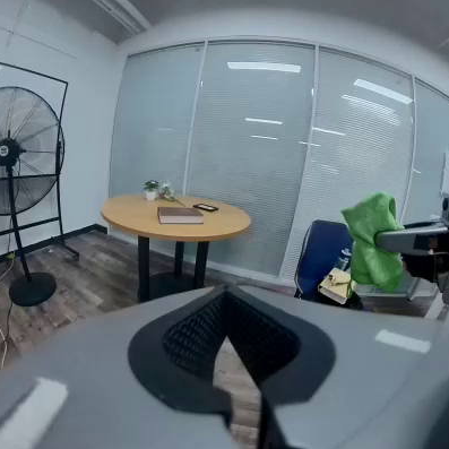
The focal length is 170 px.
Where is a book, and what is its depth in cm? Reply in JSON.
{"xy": [179, 215], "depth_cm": 81.7}
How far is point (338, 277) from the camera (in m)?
0.789
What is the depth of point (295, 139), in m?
1.388
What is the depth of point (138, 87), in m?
1.603
